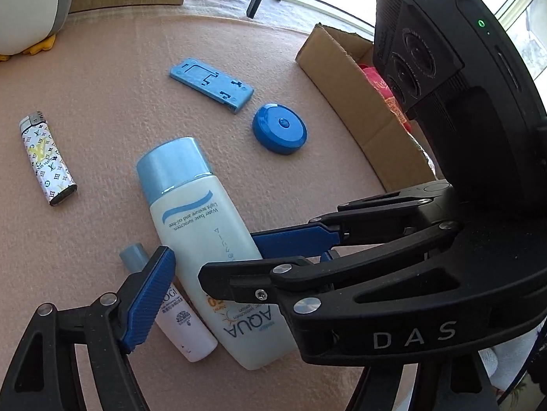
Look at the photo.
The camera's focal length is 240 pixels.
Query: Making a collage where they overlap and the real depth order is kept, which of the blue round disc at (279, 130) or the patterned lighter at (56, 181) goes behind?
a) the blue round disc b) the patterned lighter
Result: a
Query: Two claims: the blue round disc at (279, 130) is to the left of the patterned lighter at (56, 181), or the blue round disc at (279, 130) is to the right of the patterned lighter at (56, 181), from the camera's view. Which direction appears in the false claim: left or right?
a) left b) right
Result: a
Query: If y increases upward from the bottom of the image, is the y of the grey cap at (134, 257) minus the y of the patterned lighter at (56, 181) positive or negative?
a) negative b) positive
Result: a
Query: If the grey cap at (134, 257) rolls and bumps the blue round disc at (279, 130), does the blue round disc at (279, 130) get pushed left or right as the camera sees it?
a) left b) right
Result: b
